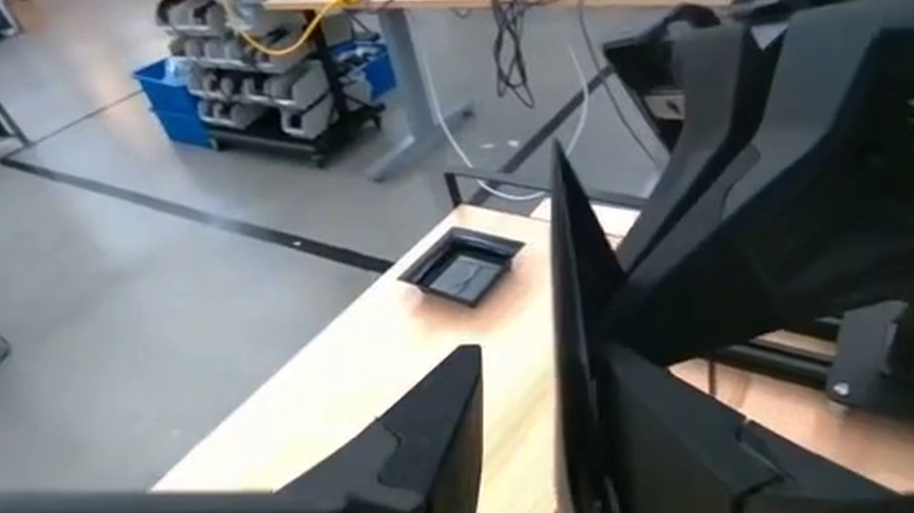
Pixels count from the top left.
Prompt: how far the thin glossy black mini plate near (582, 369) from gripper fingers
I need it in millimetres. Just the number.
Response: 7

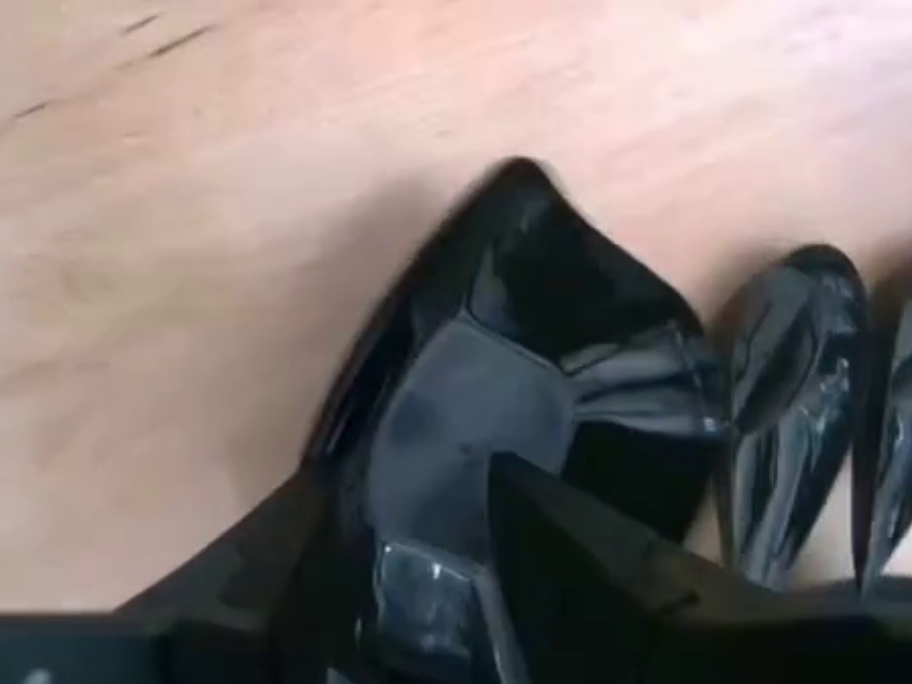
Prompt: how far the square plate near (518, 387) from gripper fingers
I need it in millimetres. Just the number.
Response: 23

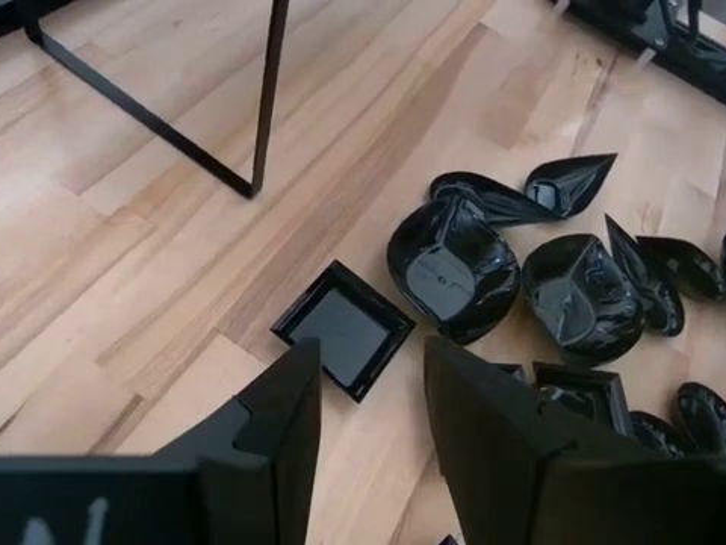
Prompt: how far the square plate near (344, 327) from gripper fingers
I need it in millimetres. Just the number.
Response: 175

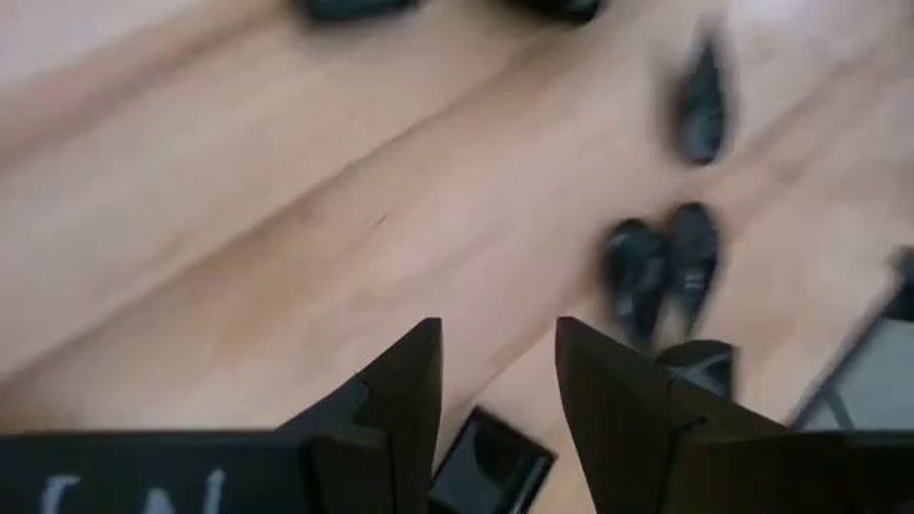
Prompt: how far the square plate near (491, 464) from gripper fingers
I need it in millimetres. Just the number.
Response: 163

